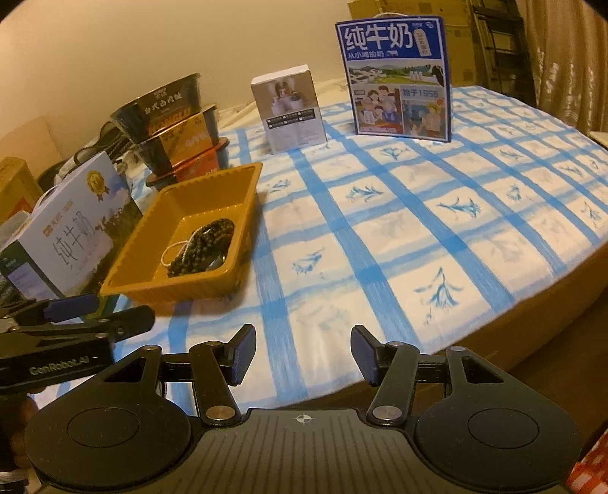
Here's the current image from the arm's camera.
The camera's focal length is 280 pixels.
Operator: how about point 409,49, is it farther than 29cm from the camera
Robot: Yep
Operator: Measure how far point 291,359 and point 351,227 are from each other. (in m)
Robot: About 0.198m
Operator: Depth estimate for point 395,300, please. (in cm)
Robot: About 28.0cm
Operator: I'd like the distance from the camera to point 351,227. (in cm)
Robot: About 38.0cm
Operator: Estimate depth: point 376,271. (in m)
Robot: About 0.313m
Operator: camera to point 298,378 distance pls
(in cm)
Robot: About 24.8cm
